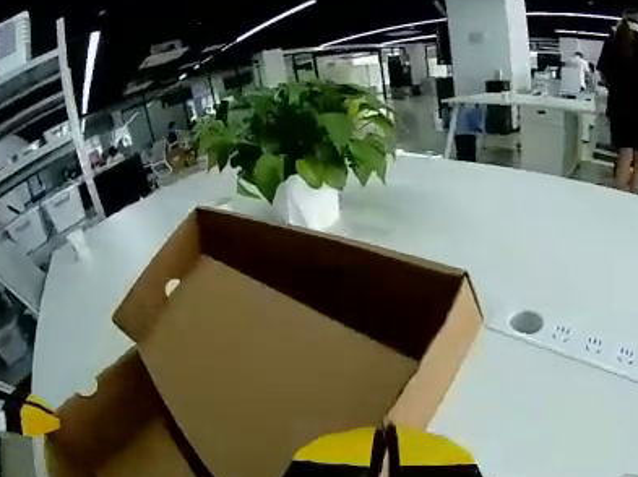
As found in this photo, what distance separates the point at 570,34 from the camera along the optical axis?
4326 mm

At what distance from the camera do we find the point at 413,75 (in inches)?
220.81

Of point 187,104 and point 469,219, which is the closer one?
point 469,219

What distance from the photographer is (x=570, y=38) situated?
4346 mm

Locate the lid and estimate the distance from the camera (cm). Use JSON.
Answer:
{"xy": [281, 352], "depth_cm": 20.9}

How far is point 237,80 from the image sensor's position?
6.687 metres

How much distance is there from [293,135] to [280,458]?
1.636 feet

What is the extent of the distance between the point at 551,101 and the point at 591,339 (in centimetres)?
310.2

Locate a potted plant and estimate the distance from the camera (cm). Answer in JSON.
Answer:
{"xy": [297, 140], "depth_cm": 56.7}

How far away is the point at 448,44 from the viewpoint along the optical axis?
4.764 metres

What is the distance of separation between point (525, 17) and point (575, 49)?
4.388 feet

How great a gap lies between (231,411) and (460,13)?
5.849m

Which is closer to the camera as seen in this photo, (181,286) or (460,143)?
(181,286)

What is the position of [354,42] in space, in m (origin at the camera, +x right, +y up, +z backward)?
(0.506, 3.663, -5.653)

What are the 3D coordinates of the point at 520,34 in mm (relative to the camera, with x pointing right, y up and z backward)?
(2976, 3375, -4072)

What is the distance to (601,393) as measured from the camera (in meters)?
0.220

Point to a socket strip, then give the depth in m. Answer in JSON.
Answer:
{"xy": [606, 344], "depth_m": 0.266}

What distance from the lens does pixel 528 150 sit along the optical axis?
8.451ft

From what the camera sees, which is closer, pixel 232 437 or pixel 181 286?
pixel 232 437

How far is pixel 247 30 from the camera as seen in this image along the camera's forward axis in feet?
17.450
